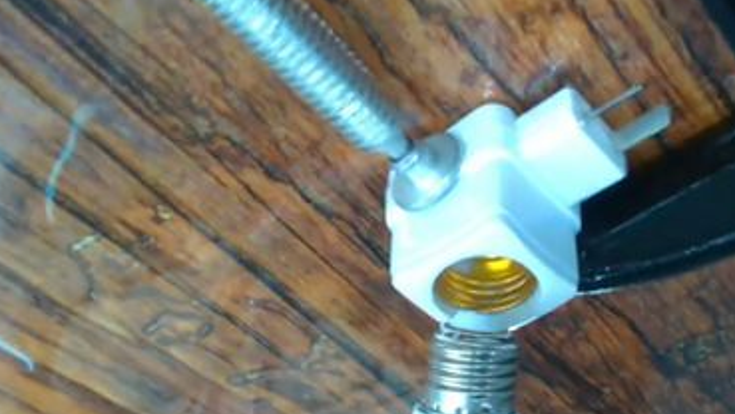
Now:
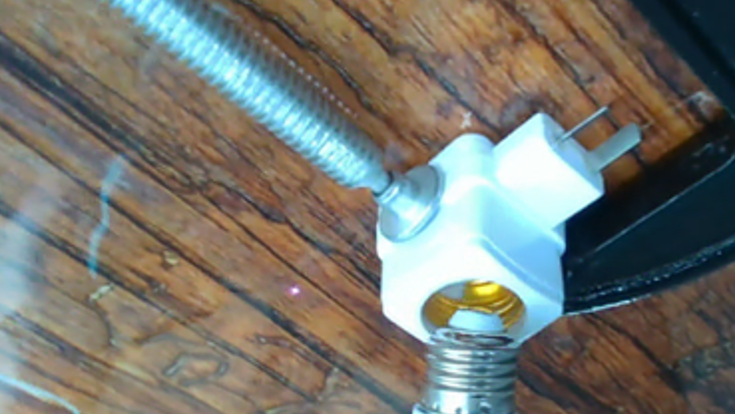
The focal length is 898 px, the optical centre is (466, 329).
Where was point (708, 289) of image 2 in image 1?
[710, 277]
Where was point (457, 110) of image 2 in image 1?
[482, 78]
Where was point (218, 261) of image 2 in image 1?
[213, 219]
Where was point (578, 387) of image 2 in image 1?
[569, 367]
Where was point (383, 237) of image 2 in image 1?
[395, 205]
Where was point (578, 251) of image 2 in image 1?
[593, 232]
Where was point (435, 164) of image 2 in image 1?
[454, 132]
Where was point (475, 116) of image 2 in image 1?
[499, 85]
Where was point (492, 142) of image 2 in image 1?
[515, 114]
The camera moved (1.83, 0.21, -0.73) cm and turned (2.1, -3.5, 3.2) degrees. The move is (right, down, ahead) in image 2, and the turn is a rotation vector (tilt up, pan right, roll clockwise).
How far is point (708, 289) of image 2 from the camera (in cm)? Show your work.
In image 1: (710, 277)
Lens distortion: small
With the camera's turn undone = (710, 277) rotated by (-2.1, 3.5, -3.2) degrees = (767, 294)
Parallax in x = 767 - 708 = 59 px
Pixels from centre = 767 - 466 = 301 px
Depth = (focal length · move right - pixels from centre · move ahead) / parallax = (898 · 1.83 - 301 · (-0.73)) / 59 = (1643.34 - (-219.73)) / 59 = 1863.07 / 59 = 31.6 cm
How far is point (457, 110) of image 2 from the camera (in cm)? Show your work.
In image 1: (482, 78)
Lens distortion: small
With the camera's turn undone = (482, 78) rotated by (-2.1, 3.5, -3.2) degrees = (524, 111)
Parallax in x = 524 - 457 = 67 px
Pixels from centre = 524 - 466 = 58 px
Depth = (focal length · move right - pixels from centre · move ahead) / parallax = (898 · 1.83 - 58 · (-0.73)) / 67 = (1643.34 - (-42.34)) / 67 = 1685.68 / 67 = 25.2 cm
